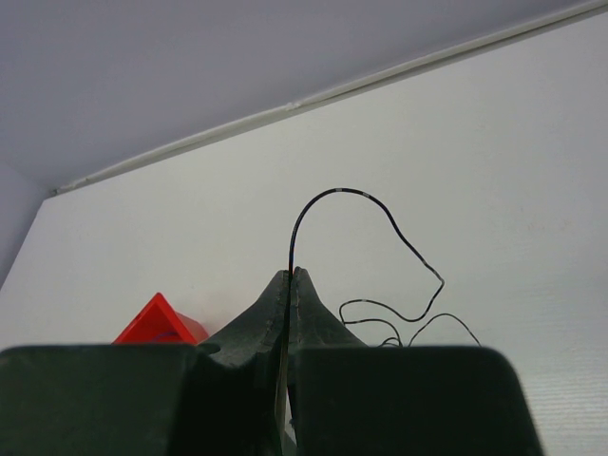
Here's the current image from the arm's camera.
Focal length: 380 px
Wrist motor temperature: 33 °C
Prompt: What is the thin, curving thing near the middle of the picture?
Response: A black cable or wire

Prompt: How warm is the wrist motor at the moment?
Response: The wrist motor is at 33 °C.

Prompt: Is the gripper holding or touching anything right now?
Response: A thin black cable appears to run between the gripper's fingers, but I can't tell whether they are gripping it.

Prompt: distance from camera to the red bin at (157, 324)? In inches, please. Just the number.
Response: 16.9

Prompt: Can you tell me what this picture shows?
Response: A dark gripper reaches over a plain pale surface, with a thin black cable curving up in front of it and part of a red, open-looking object at the lower left.

